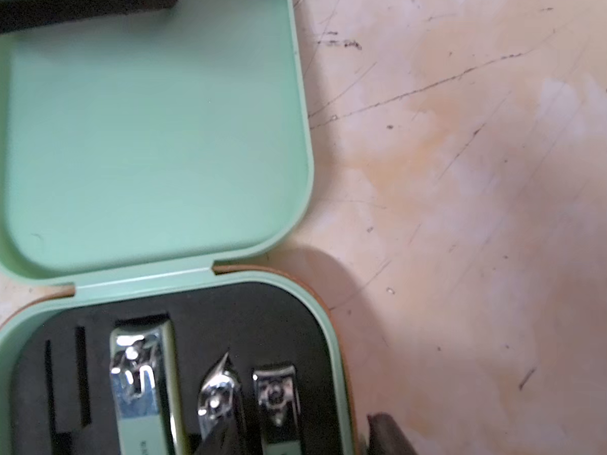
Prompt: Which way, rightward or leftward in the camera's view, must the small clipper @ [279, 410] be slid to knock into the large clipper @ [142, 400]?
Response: leftward

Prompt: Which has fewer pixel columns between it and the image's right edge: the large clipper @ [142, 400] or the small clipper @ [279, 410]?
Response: the small clipper

